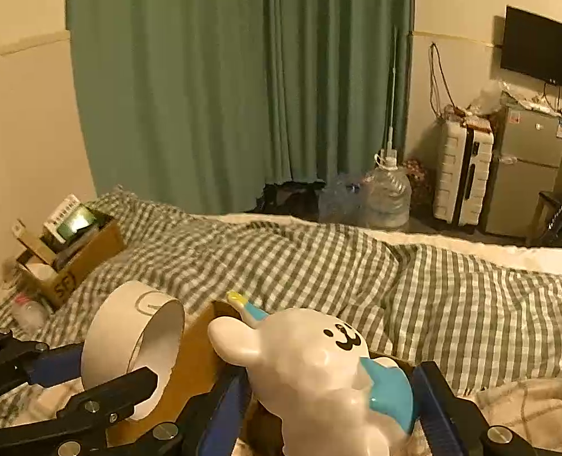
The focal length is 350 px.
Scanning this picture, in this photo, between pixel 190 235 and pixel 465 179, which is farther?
pixel 465 179

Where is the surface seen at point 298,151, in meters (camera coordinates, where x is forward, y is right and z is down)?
(2.477, 0.120, -0.556)

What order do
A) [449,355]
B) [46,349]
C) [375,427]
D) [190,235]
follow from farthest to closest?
[190,235]
[449,355]
[46,349]
[375,427]

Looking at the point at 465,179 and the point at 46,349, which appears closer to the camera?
the point at 46,349

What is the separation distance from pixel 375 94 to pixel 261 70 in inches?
30.36

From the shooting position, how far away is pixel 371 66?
2.080 metres

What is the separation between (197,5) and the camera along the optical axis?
4.297ft

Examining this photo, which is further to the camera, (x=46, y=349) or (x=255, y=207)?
(x=255, y=207)

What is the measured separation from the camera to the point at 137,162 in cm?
118.0

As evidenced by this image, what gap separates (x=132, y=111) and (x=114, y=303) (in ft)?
3.710

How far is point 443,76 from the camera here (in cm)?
188.7

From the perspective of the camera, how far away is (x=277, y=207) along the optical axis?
2226mm

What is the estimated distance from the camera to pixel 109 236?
0.641 metres

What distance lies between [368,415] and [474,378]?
0.334 meters

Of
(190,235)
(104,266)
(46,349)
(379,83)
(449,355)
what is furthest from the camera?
(379,83)

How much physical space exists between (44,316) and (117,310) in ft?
1.743

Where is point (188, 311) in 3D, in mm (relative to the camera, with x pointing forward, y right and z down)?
(435, -123, 105)

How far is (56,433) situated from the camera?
0.307ft

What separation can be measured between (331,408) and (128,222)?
762 mm

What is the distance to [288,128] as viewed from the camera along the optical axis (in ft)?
7.855

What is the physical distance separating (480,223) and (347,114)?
112.9cm

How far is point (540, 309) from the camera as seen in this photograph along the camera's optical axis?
1.194 ft

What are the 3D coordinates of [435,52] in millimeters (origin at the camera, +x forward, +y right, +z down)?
(1841, 920, -1156)
